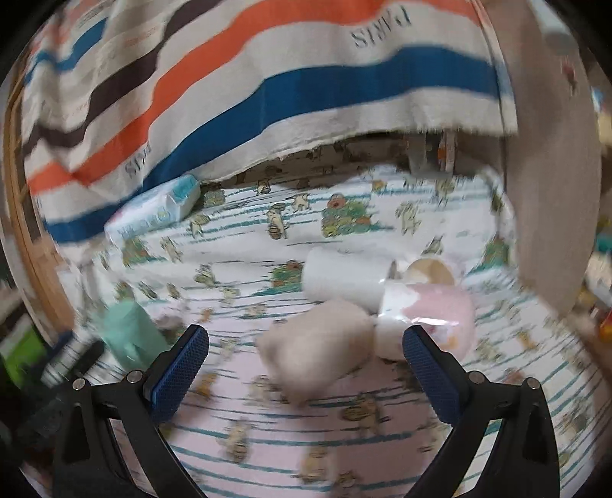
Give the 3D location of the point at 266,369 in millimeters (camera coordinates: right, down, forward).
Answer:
(-46, 129, 251)

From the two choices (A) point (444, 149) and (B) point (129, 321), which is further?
(A) point (444, 149)

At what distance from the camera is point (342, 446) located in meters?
0.152

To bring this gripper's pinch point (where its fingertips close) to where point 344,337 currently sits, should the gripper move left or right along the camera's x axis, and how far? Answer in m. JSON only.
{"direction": "right", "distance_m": 0.033}

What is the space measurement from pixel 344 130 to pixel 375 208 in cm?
12.1

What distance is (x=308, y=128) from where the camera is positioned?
0.263 meters

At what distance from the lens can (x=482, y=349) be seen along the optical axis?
0.201 m

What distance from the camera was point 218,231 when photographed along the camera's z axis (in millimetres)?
351

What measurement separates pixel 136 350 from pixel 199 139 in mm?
341

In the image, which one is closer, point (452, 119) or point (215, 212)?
point (452, 119)

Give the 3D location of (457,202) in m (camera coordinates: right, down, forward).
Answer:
(0.248, -0.091, 0.320)

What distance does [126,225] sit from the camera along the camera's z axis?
34.3cm

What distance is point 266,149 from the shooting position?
12.09 inches

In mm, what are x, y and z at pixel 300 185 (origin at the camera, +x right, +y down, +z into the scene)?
(-9, -125, 392)

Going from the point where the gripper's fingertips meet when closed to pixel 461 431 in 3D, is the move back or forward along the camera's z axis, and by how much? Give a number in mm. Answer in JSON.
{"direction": "back", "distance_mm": 89}

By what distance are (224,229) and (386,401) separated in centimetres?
31.9

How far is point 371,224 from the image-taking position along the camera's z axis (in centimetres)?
34.1

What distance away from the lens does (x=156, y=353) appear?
0.854 feet

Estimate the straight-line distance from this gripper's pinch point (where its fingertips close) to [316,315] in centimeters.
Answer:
9.6

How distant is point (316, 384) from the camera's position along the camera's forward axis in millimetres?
199

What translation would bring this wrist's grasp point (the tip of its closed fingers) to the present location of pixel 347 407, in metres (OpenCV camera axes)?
(0.038, 0.104, 0.060)

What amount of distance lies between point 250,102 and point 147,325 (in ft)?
1.153

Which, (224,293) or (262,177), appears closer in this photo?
(224,293)

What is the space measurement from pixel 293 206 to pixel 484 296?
1.074 feet

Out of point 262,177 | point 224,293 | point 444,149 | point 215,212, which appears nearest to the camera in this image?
point 444,149

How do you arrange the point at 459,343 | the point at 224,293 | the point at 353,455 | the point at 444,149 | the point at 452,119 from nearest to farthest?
the point at 353,455, the point at 459,343, the point at 452,119, the point at 444,149, the point at 224,293

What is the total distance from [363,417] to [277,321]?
18.7 centimetres
